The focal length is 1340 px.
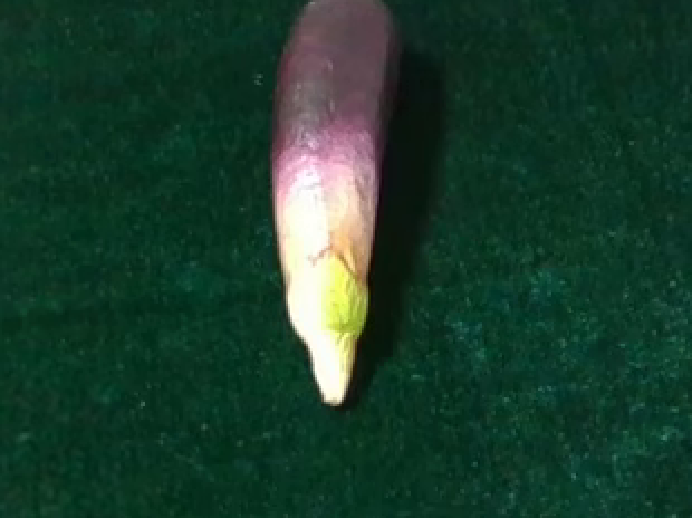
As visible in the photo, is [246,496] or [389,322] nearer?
[246,496]

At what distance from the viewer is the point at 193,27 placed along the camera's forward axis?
1.820 feet

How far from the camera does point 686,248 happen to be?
474 millimetres

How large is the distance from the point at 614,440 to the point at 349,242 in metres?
0.11

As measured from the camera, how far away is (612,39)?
547 mm

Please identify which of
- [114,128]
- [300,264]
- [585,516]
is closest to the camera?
[585,516]

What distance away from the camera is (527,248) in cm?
47.5

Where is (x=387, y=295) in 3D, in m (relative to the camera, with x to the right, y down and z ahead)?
(0.014, 0.013, 0.463)

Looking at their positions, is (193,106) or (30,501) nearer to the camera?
(30,501)

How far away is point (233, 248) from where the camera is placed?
479 mm

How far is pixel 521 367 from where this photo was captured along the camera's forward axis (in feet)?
1.45

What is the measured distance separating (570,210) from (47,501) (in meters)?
0.21

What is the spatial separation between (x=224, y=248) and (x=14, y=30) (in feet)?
0.49

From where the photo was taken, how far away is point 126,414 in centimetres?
43.6

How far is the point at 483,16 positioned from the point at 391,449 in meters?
0.21

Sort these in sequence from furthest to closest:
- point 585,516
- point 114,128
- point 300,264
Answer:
point 114,128, point 300,264, point 585,516

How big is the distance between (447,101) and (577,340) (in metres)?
0.12

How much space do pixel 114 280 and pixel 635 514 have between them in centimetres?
19.2

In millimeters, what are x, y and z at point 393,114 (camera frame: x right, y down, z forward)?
(19, -56, 520)

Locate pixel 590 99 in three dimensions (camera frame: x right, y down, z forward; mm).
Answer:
(96, -63, 524)

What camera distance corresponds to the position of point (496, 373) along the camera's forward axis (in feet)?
1.45

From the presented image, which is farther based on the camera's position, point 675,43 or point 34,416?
point 675,43

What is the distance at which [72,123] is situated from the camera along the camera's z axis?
1.706ft
